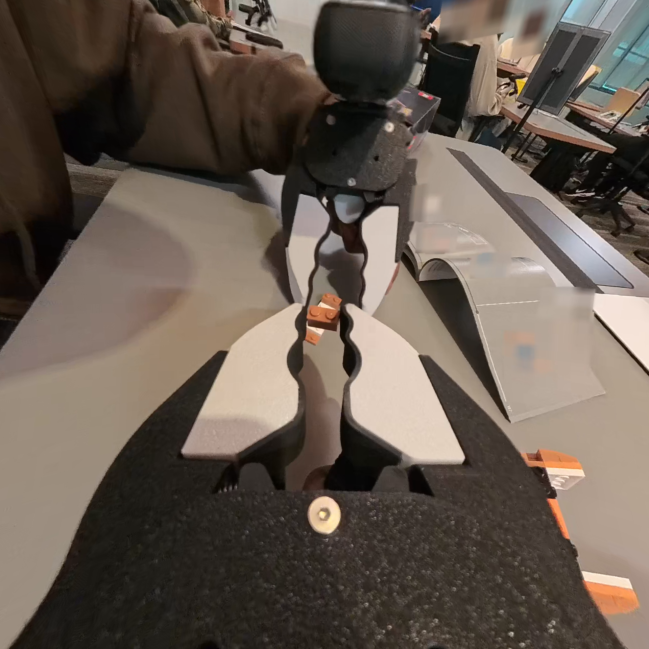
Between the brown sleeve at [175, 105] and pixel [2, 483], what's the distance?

31.4 cm

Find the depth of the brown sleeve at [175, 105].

26.1 cm

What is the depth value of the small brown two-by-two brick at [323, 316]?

13.7 cm

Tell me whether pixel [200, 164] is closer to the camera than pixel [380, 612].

no

